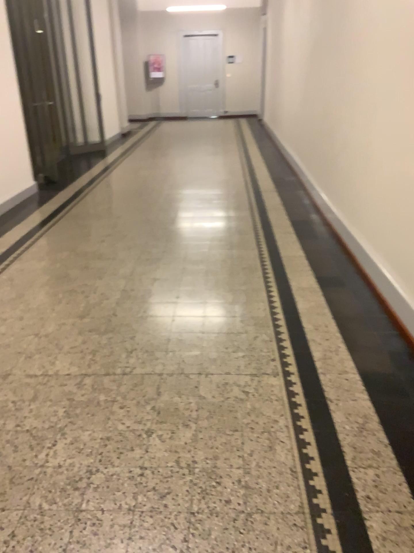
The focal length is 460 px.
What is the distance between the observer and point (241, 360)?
8.06ft

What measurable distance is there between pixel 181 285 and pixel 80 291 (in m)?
0.72

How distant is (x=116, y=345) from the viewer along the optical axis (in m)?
2.61

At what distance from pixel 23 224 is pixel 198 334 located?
2.80 m

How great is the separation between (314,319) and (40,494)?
1786 mm

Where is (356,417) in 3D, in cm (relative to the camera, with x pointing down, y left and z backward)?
(65, -66, -205)

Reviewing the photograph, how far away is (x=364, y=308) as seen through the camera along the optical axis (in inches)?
116

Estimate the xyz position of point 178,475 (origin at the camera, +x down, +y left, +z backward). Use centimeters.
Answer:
(78, 10, -177)

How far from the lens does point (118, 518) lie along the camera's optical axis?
1.60 m

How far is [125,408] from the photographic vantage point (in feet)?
6.97

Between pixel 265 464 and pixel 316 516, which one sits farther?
pixel 265 464

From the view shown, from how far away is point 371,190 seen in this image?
358cm

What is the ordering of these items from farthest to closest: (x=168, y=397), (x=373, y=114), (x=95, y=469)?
(x=373, y=114)
(x=168, y=397)
(x=95, y=469)

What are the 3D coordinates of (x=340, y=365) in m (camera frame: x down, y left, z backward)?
(0.49, -0.70, -2.40)

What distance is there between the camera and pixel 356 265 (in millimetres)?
3564

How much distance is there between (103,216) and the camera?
4922 millimetres

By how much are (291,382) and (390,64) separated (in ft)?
7.79

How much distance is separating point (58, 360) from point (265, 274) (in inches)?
65.3

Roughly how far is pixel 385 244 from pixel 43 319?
7.70ft

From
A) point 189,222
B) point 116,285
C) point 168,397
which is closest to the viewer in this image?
point 168,397

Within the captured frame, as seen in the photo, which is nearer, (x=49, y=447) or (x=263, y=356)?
(x=49, y=447)

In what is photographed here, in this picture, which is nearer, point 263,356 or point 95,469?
point 95,469

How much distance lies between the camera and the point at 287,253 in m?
3.86
